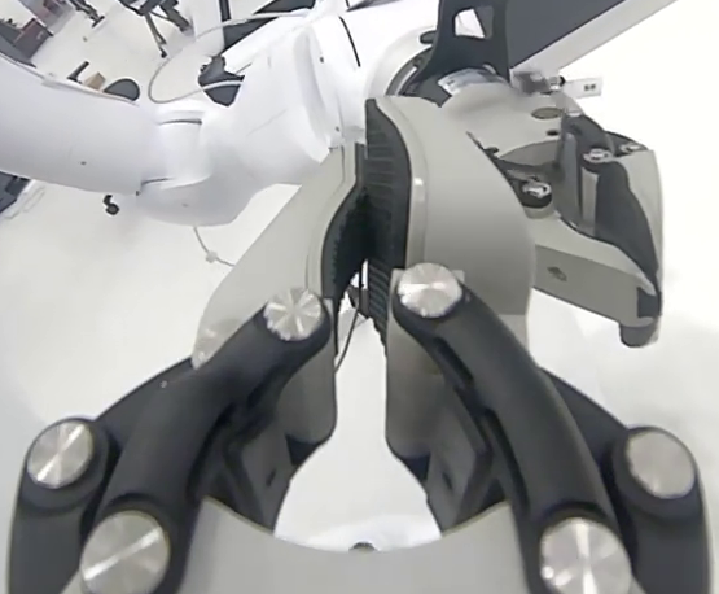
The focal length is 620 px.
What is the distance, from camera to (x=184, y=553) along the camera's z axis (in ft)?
0.221

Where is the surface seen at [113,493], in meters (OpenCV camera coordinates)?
(-0.026, 0.021, 0.072)

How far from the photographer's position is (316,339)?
3.38 inches

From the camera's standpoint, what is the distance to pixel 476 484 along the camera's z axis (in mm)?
84

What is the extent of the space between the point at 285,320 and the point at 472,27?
0.219 metres

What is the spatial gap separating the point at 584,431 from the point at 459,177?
0.140 ft

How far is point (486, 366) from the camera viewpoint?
0.082 metres

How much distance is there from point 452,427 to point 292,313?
26mm

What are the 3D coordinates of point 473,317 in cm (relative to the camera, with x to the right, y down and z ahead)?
(1.6, 0.2, 8.7)

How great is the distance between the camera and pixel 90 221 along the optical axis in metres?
3.228

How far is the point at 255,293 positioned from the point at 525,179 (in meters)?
0.150

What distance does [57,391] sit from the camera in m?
2.398

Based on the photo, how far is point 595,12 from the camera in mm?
1669

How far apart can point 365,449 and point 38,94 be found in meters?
0.961

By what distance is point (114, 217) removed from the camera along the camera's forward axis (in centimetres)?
307.4

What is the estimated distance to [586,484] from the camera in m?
0.071

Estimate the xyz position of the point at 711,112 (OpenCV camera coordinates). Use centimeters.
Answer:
(33.4, -16.8, 55.8)
